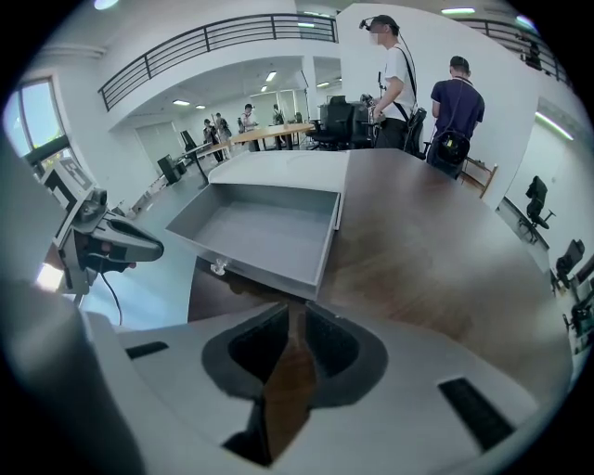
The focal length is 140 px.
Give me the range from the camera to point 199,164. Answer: approx. 226.4 cm
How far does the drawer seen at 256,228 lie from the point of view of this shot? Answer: approx. 23.0 cm
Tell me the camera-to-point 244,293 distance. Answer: approx. 16.6 cm
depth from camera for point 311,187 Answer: approx. 18.3 cm
